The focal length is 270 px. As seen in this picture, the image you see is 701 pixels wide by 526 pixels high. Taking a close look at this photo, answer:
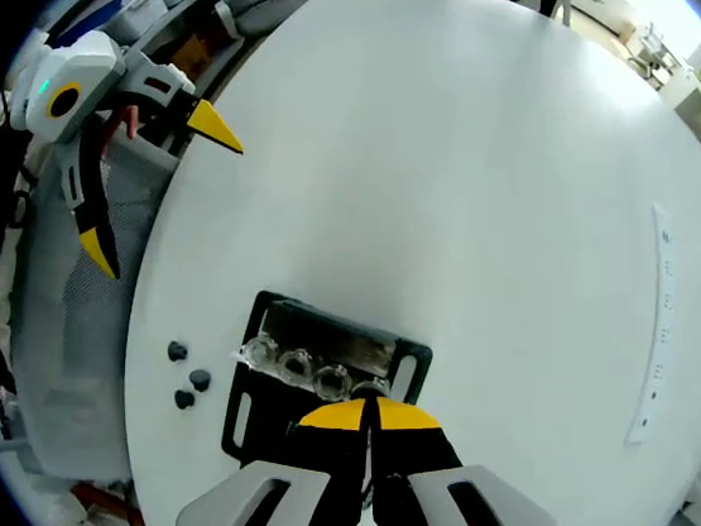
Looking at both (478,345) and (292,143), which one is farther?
(292,143)

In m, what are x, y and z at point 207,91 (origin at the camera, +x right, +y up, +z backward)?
(-0.925, 1.093, -1.275)

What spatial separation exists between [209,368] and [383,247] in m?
0.181

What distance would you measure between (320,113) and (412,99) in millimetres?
93

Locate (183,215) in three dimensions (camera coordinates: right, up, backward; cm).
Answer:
(-17.0, 4.9, -23.2)

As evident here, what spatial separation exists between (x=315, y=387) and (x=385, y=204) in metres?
0.143

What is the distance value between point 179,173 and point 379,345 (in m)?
0.275

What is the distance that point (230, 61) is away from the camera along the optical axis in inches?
49.79

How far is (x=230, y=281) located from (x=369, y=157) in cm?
15.8

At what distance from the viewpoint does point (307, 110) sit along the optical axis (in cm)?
23.8

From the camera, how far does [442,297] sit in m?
0.187

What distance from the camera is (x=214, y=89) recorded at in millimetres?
1306

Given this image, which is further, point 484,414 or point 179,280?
point 179,280

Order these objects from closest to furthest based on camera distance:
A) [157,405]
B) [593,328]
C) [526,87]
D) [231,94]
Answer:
[593,328] < [157,405] < [526,87] < [231,94]

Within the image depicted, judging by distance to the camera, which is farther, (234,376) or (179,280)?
(179,280)

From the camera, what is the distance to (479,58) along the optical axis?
23.5cm

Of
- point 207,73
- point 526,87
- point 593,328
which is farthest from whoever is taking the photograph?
point 207,73

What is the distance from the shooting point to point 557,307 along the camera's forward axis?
0.171 metres

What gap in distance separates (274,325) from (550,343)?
0.687 feet

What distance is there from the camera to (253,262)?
0.692 feet

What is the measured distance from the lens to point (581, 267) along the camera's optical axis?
174mm

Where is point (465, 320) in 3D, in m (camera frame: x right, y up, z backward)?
(0.084, -0.042, -0.181)

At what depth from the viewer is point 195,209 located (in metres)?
0.231
